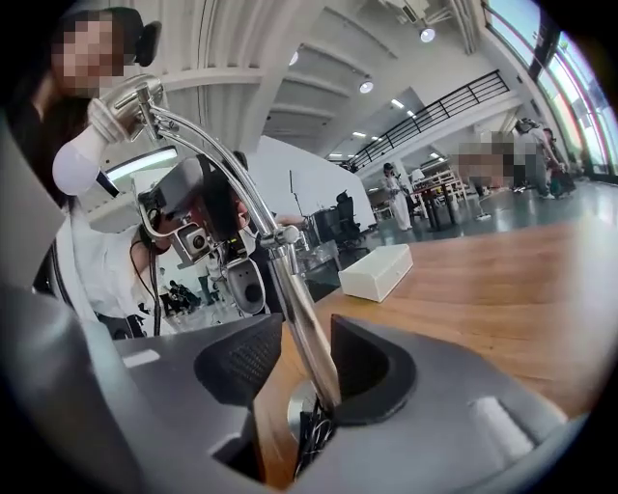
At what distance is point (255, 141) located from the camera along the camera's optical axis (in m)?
2.023

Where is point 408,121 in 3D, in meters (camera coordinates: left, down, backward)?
(-4.060, -4.794, -4.034)

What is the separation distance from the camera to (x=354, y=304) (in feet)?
1.310

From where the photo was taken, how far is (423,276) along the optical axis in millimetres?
375

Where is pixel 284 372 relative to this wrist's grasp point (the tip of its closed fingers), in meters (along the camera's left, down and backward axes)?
(0.039, 0.223, -0.137)

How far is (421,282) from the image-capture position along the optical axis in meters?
0.354

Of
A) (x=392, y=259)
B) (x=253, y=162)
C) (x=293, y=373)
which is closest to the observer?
(x=293, y=373)

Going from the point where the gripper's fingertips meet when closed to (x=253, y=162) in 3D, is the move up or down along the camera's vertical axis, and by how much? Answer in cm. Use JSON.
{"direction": "up", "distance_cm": 151.4}

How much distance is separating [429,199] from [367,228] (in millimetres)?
2505

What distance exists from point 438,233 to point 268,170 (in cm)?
341.6

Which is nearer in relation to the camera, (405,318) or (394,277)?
(405,318)

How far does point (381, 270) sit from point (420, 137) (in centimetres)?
648.3

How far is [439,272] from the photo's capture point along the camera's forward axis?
0.347 metres

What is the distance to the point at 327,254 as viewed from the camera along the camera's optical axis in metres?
1.263

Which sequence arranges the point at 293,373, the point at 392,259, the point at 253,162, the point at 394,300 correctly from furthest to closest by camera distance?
the point at 253,162 > the point at 392,259 > the point at 394,300 > the point at 293,373

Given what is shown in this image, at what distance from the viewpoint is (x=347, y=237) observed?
7.539 ft

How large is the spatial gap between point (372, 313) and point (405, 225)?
3601 millimetres

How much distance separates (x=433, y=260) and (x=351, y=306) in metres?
0.360

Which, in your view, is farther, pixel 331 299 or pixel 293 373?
pixel 331 299

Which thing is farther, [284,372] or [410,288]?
[410,288]

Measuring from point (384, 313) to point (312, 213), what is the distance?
3.122 m

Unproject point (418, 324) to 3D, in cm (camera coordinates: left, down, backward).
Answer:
(-22.7, 16.7, -22.8)

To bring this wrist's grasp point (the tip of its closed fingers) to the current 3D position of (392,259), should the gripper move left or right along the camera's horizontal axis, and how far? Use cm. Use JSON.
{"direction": "right", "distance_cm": 28.2}

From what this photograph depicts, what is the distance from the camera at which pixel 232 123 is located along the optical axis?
5.535 feet

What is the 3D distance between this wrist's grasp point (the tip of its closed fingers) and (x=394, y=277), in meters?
0.407

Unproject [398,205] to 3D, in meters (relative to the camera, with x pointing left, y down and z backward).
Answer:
(-2.163, -0.871, -3.041)

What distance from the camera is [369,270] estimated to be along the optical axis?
1.310 ft
